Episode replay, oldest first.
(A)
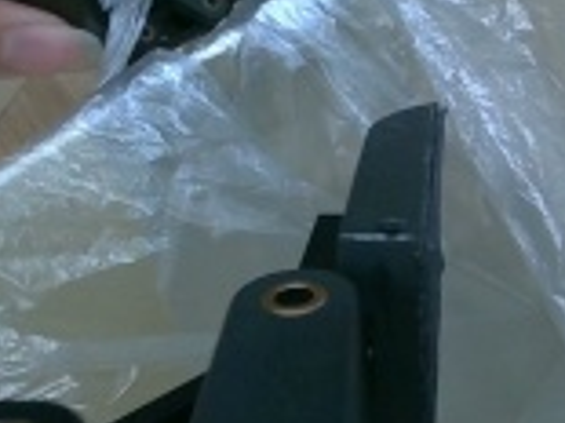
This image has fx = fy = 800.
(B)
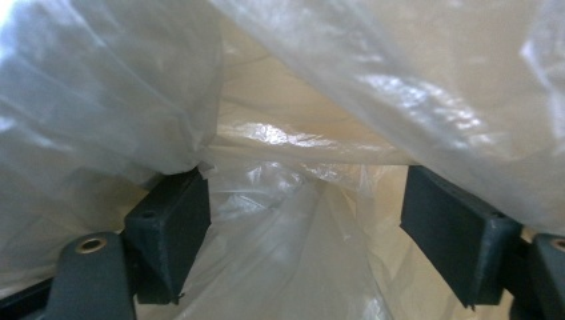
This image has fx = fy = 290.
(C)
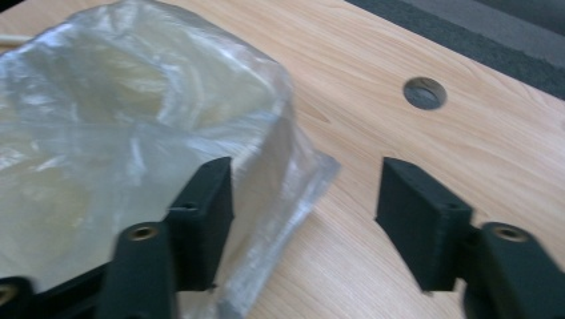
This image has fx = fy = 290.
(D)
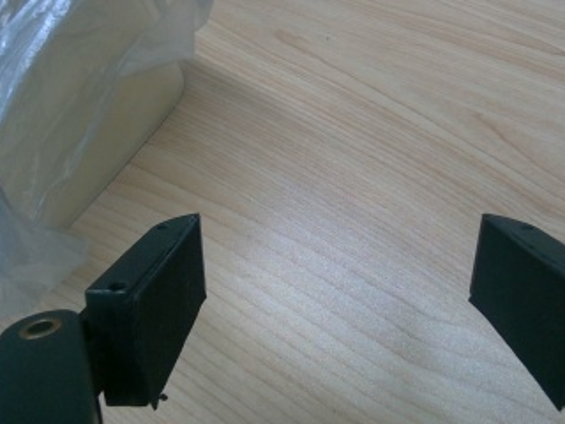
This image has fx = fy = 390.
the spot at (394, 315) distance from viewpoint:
15.0 cm
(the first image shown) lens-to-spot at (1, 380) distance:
12.8 cm
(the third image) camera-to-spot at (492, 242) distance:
6.1 cm
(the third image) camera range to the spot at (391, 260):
25.1 cm
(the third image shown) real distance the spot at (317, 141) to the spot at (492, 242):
25.0 cm
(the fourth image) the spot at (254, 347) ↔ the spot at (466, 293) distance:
8.7 cm
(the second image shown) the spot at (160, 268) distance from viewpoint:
6.4 cm
